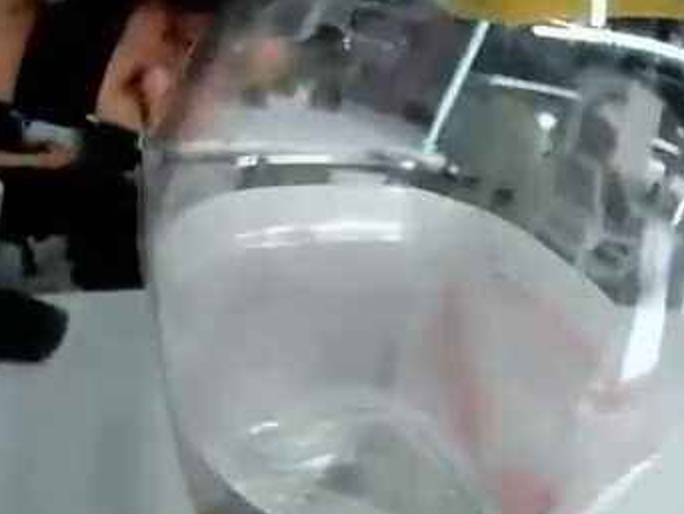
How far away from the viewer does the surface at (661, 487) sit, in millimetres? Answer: Estimated at 232 mm.
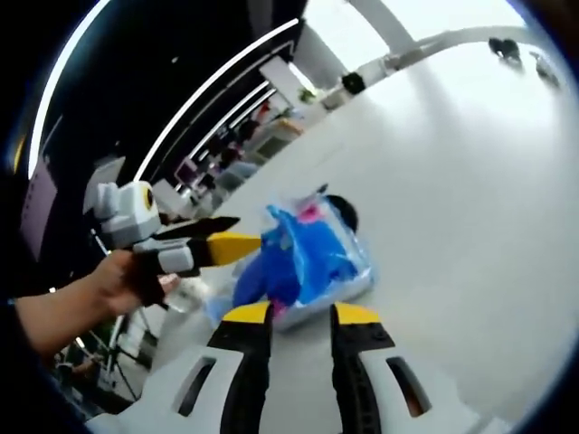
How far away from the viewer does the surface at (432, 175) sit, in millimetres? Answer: Estimated at 172 mm.
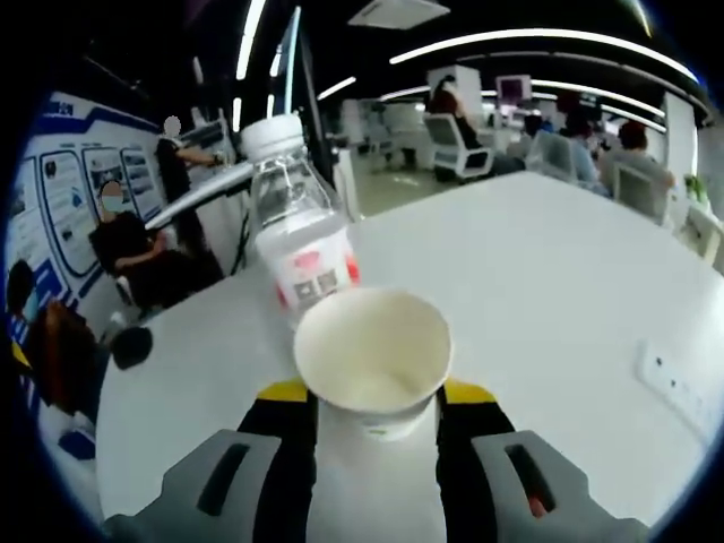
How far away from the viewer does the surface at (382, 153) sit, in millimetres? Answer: Estimated at 4165 mm.
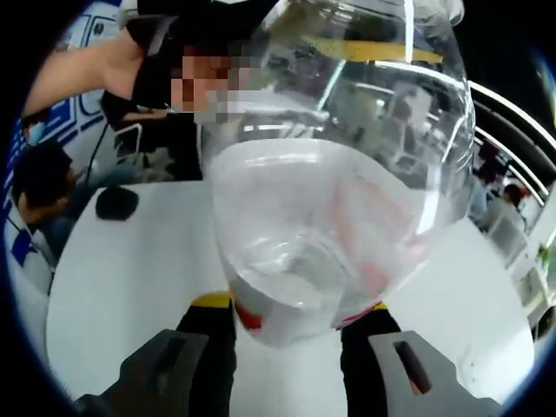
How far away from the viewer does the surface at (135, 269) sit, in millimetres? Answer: Estimated at 157 mm.
